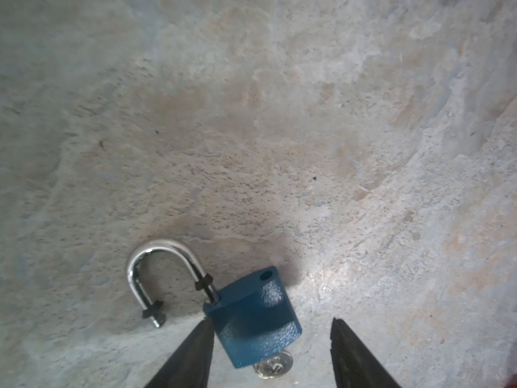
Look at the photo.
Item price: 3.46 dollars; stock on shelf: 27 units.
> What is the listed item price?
The listed item price is 3.46 dollars.
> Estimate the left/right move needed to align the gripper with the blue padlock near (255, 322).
left by 0.7 centimetres
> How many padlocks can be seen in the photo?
There is one padlock.
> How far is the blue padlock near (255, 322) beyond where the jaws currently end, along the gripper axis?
about 0.5 centimetres
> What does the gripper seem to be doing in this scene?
It seems to be reaching to grasp the object between its fingers.
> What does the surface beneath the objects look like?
It is a mottled grey and tan surface that looks like rough stone or concrete.
